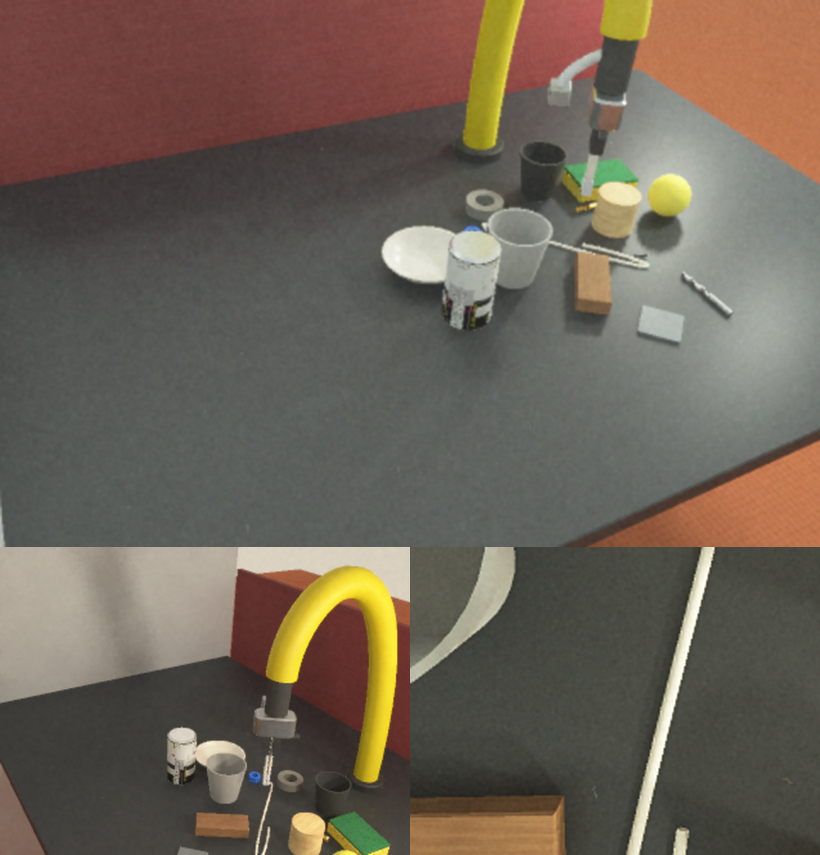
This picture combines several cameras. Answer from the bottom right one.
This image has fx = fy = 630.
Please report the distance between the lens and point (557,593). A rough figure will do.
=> 237 mm
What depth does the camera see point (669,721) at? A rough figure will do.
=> 238 mm
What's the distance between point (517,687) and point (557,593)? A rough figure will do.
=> 39 mm
